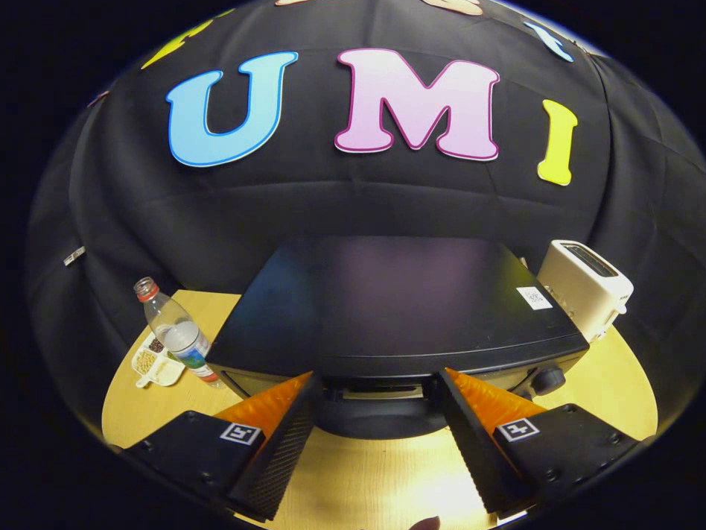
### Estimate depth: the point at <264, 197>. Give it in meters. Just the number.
0.52

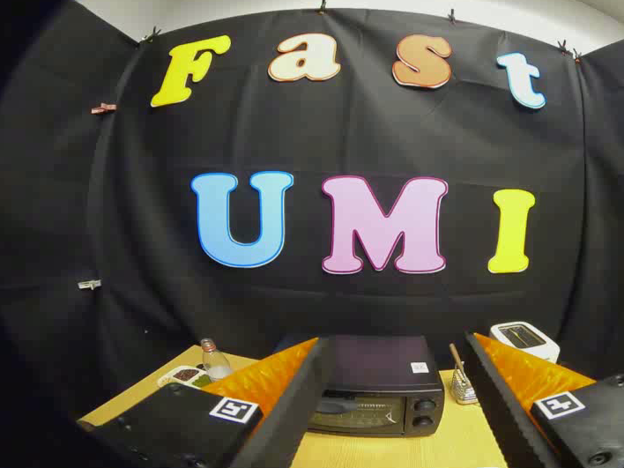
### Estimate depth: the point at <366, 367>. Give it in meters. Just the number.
0.54

